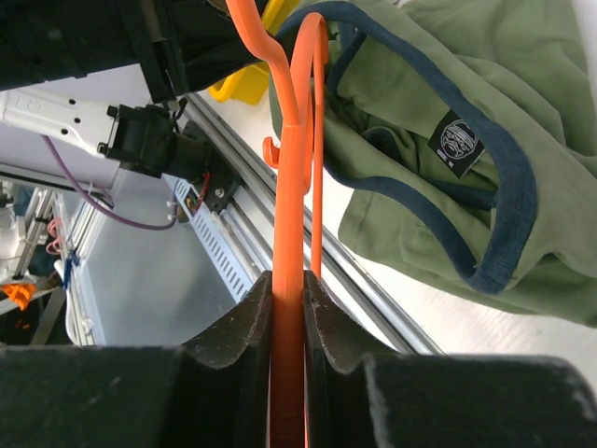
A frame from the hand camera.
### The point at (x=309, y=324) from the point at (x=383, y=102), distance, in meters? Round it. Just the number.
0.25

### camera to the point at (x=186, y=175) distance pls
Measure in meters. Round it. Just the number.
0.54

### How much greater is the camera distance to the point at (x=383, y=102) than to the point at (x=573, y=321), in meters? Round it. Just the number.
0.09

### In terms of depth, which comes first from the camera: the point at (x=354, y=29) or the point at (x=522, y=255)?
point at (x=522, y=255)

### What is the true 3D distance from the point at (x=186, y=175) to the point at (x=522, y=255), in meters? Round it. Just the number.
0.47

